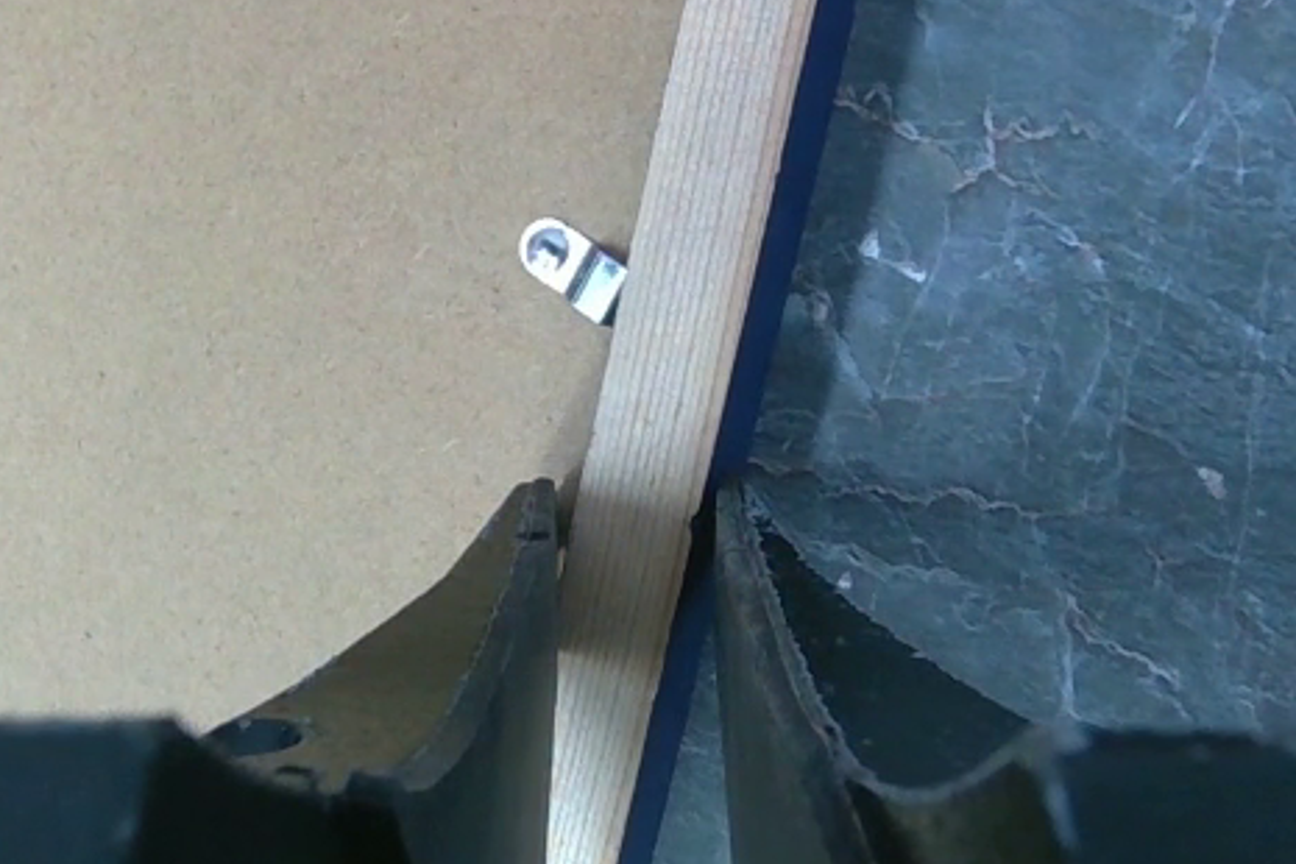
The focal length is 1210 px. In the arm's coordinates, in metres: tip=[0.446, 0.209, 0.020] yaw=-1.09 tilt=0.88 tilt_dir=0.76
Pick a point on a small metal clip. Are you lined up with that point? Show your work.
Small metal clip: pixel (569, 263)
Going straight down, the gripper lands at: (658, 496)
Offset right in the image ≈ -0.009 m
Offset up in the image ≈ 0.030 m
Image right, in the arm's axes = (cos(yaw), sin(yaw)) = (cos(-1.09), sin(-1.09)) = (0.462, -0.887)
Image up, in the arm's axes = (-sin(yaw), cos(yaw)) = (0.887, 0.462)
Move = offset right · image right + offset up · image up = -0.009 · (0.462, -0.887) + 0.030 · (0.887, 0.462) = (0.022, 0.022) m
New position = tip + move = (0.446, 0.209) + (0.022, 0.022) = (0.468, 0.231) m
Length of the move = √(0.022² + 0.022²) = 0.031 m
Lined up (within 0.02 m)? 0.031 ≥ 0.02, so no
